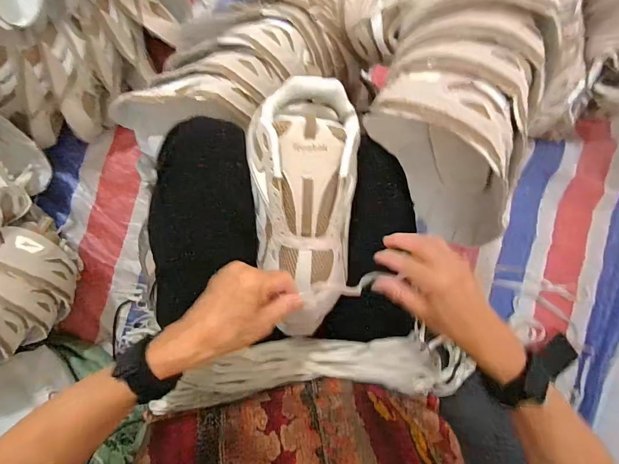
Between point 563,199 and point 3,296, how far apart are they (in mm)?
1041

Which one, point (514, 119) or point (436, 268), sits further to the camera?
point (514, 119)

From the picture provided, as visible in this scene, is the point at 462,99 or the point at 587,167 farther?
the point at 587,167

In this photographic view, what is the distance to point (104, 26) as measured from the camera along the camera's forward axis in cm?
60.3

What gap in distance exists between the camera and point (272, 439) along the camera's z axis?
0.983ft

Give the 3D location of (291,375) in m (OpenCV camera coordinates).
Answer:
(-0.021, 0.158, 0.399)

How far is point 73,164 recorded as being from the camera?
0.674 meters

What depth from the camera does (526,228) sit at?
80.7 centimetres

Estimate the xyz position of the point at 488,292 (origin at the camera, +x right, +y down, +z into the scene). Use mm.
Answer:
(364, 126, 789)

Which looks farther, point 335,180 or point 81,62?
point 81,62

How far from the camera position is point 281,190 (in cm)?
37.7

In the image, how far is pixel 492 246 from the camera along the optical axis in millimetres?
806

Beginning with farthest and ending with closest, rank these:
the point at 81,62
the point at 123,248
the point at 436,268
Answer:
the point at 123,248, the point at 81,62, the point at 436,268

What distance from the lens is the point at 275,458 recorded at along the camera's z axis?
27.8cm

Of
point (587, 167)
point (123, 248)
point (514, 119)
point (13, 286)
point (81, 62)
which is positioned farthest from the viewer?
point (587, 167)

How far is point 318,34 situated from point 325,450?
0.486 meters

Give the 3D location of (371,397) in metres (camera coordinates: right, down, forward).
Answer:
(0.060, 0.164, 0.365)

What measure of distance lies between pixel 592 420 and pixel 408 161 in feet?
2.345

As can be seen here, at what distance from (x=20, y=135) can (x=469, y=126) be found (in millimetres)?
687

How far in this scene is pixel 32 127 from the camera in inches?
23.71

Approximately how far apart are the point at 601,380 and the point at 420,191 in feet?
2.074

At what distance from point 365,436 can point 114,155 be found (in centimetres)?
67.2

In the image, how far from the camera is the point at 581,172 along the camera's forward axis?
0.824m
